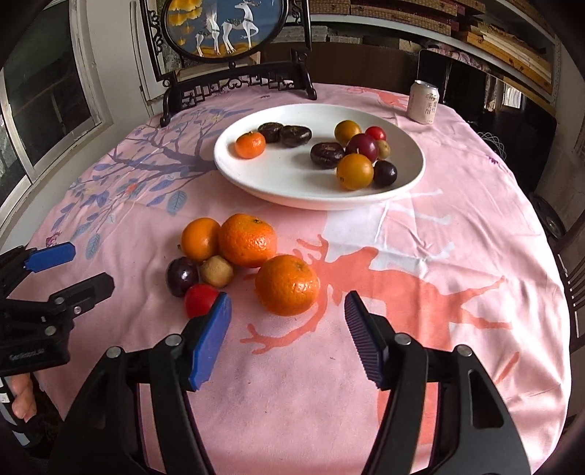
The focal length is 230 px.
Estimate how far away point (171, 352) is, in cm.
6.5
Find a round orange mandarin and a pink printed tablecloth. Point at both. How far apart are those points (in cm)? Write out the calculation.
Round orange mandarin: pixel (287, 285), depth ≈ 13.1 cm
Pink printed tablecloth: pixel (457, 238), depth ≈ 17.9 cm
Offset in the image plane ≈ 17.1 cm
Depth offset = 17.9 - 13.1 = 4.8 cm
Distance = √(offset in the image plane² + depth offset²) = √(17.1² + 4.8²) = 17.8 cm
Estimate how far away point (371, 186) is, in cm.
21.8
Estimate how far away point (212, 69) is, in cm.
102.6
